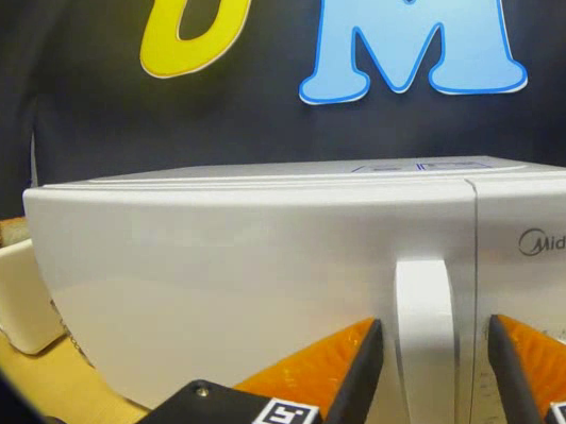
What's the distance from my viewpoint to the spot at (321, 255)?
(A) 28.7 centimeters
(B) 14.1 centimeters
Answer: (B) 14.1 centimeters
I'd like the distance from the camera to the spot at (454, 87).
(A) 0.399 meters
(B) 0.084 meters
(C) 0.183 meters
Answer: (A) 0.399 meters
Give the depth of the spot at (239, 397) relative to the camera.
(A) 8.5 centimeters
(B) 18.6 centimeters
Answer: (A) 8.5 centimeters
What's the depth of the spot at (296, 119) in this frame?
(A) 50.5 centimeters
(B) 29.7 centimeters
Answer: (A) 50.5 centimeters
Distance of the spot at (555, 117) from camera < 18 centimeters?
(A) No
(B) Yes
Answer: (A) No
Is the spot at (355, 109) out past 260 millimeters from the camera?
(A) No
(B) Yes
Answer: (B) Yes
